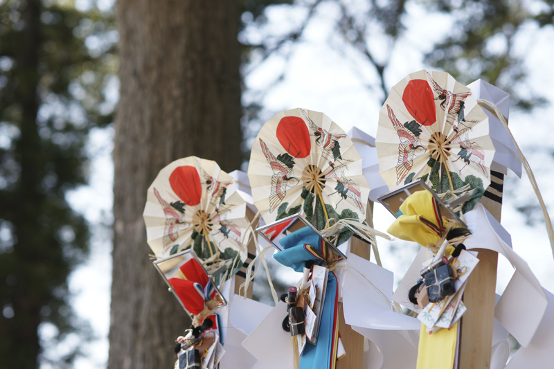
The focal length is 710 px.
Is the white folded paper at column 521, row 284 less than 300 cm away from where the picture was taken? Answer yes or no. yes
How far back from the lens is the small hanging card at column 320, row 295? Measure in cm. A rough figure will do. 161 cm
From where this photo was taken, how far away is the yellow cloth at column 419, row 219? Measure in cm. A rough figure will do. 143 cm
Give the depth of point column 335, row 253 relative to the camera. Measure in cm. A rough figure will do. 164 cm
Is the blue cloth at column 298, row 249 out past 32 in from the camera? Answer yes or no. yes
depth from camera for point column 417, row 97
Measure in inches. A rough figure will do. 61 in
